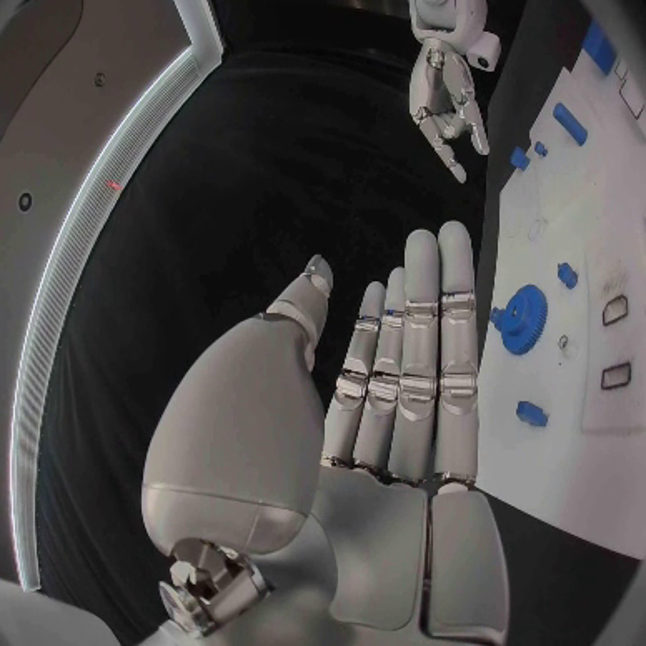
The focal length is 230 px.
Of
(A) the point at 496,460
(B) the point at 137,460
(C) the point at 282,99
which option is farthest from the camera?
(C) the point at 282,99

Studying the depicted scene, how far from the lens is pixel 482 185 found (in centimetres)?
61.9

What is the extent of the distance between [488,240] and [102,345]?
122.4 centimetres

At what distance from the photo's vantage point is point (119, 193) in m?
0.84

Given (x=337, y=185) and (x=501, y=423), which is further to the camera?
(x=337, y=185)

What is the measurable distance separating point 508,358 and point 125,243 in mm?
1243

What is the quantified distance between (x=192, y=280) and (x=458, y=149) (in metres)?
0.98

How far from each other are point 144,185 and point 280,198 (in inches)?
30.25

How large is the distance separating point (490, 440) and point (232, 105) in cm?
127.1

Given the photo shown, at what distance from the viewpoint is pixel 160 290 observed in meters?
0.67

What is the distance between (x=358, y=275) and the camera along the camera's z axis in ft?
2.00

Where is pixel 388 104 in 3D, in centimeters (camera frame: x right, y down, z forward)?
(26.0, -66.8, 70.6)

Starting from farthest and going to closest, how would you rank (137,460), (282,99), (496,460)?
(282,99) → (137,460) → (496,460)

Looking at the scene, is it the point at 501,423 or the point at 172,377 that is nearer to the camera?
the point at 501,423

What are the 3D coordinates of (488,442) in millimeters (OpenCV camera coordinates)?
(170, 94, 185)

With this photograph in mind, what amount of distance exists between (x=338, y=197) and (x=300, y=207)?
0.12 meters

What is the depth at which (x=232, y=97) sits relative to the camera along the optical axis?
85.8 cm

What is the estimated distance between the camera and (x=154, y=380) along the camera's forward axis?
0.60 meters

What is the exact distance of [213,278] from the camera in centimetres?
65.6

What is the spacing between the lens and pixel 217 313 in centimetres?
63.1

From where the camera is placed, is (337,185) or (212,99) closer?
(337,185)

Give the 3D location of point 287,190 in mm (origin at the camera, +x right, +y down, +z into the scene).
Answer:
(-111, -343, 685)

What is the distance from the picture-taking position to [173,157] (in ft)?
2.70
